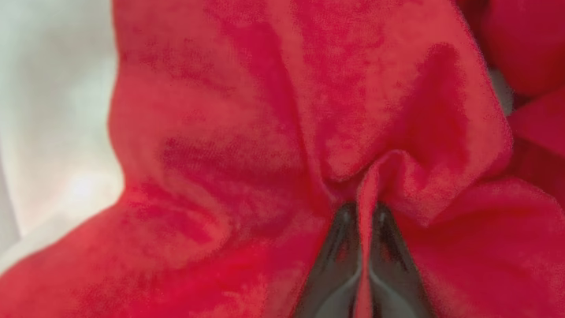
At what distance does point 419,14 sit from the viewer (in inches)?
3.29

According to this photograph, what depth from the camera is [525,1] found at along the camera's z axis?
0.086 m

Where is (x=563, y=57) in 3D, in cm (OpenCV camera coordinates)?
(7.1, -2.7, 8.9)

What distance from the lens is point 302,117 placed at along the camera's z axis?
89 mm

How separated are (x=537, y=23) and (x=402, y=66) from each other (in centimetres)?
3.8

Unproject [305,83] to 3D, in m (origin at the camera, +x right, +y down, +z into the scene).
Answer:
(0.005, -0.017, 0.088)

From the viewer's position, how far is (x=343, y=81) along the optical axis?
88 mm

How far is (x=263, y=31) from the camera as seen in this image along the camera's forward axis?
8.7cm

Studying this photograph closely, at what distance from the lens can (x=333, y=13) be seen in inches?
3.41

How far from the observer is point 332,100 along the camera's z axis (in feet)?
0.293

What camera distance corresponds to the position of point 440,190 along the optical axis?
0.286 ft

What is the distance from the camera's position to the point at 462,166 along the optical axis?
8.7 cm

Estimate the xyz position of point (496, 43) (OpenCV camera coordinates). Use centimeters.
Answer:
(5.8, -3.2, 9.9)
